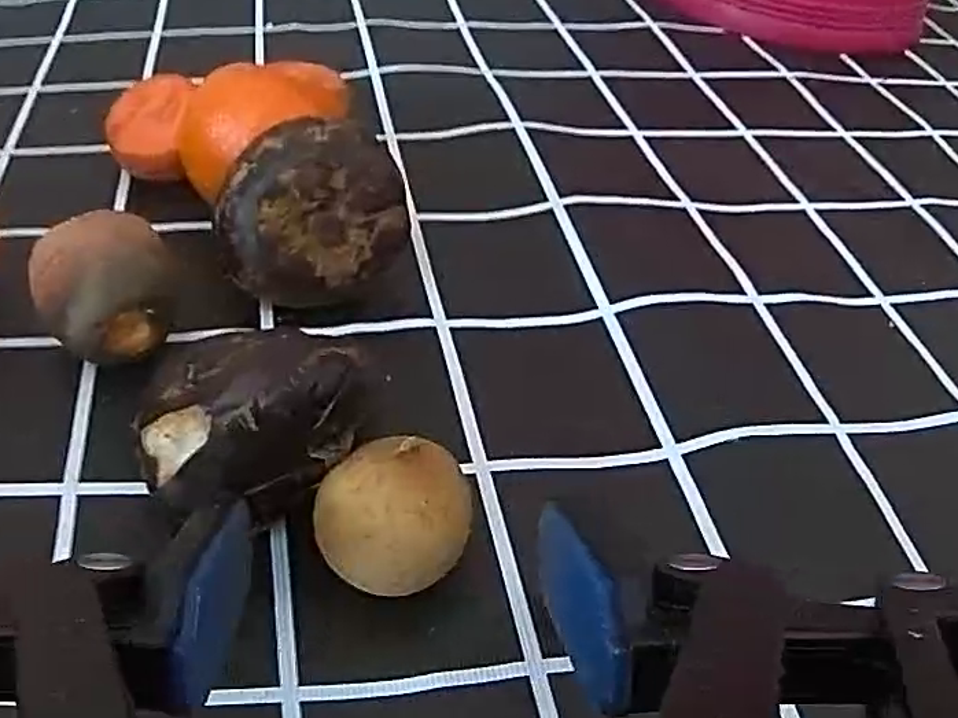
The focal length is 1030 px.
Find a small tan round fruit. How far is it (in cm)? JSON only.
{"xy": [394, 508], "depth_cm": 15.8}
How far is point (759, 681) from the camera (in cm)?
7.6
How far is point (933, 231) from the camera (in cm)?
27.6
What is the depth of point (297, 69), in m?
0.29
